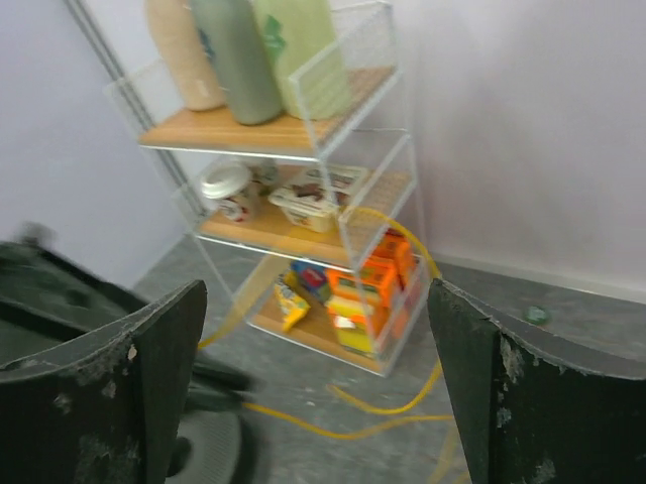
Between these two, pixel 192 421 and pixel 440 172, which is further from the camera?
pixel 440 172

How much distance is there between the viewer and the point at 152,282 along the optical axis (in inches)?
38.70

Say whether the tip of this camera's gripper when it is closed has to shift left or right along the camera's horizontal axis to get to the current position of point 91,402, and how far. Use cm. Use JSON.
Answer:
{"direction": "left", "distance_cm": 4.2}

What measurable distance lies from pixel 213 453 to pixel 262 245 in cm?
29.7

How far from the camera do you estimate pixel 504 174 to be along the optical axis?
61.2 centimetres

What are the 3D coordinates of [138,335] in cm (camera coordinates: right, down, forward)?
(-4.4, 2.3, 9.6)

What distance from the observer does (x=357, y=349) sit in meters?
0.638

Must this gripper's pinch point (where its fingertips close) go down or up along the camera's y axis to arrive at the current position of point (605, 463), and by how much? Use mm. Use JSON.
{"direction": "down", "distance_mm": 17}

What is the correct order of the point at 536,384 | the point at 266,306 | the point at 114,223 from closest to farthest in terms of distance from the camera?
the point at 536,384 → the point at 266,306 → the point at 114,223

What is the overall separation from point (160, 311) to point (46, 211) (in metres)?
0.953

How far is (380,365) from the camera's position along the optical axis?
24.17 inches

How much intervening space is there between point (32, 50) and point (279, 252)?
72.5cm

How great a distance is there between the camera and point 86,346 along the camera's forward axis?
87 mm

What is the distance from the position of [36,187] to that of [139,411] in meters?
0.960

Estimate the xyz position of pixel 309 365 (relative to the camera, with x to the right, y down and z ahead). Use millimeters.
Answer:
(-20, 212, 680)

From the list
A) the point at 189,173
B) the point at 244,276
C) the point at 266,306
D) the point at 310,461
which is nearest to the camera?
the point at 310,461

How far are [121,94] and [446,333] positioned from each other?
1.043 meters

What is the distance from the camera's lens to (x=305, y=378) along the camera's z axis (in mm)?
664

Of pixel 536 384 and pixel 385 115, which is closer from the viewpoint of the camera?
pixel 536 384

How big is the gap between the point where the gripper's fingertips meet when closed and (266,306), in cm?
66.4

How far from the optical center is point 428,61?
21.87 inches

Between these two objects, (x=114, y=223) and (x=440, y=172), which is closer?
(x=440, y=172)

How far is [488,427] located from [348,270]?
0.376 m

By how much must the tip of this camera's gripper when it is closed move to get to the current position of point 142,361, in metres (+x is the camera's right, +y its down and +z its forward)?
(-0.042, 0.011, -0.052)

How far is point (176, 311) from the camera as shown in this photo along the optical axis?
0.120 meters

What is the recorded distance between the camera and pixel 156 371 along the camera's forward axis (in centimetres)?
10.5

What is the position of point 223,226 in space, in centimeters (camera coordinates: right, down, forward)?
(-15.2, -2.5, 61.4)
